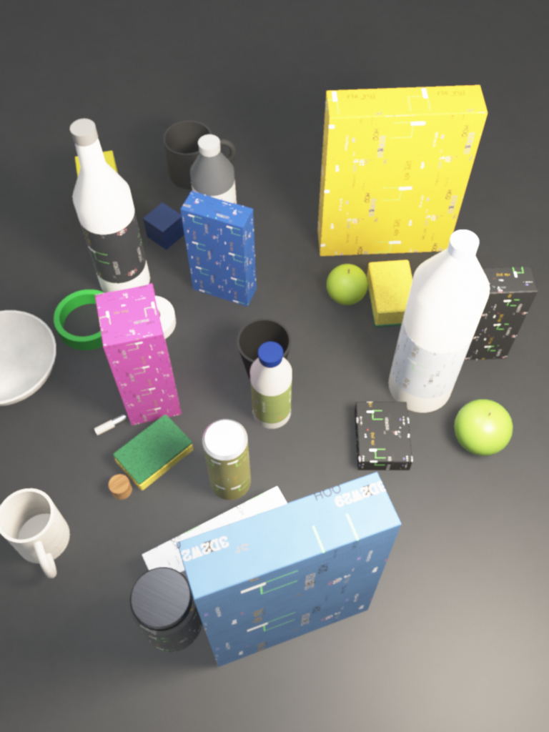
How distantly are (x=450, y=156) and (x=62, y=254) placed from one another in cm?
60.7

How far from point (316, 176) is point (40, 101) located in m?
0.53

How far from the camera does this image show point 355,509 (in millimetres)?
686

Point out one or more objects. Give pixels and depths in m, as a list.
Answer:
- box (382,436): 1.027 m
- can (227,459): 0.900 m

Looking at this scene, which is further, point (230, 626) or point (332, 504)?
point (230, 626)

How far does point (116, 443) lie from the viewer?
105.5 centimetres

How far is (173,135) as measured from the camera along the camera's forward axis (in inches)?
50.32

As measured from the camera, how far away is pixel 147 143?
1.35 m

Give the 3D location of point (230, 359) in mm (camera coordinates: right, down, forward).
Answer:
(-63, -10, 1124)

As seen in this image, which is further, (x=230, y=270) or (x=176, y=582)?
(x=230, y=270)

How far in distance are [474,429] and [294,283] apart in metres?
0.36

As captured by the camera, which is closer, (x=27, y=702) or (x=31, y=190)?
(x=27, y=702)

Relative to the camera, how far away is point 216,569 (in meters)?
0.66

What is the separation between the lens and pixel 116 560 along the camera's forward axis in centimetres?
97.2

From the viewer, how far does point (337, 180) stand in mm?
1081

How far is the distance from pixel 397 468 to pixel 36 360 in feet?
1.75

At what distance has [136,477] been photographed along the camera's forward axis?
100.3cm

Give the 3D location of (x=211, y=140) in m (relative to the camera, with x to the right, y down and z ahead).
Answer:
(-0.089, -0.317, 1.095)
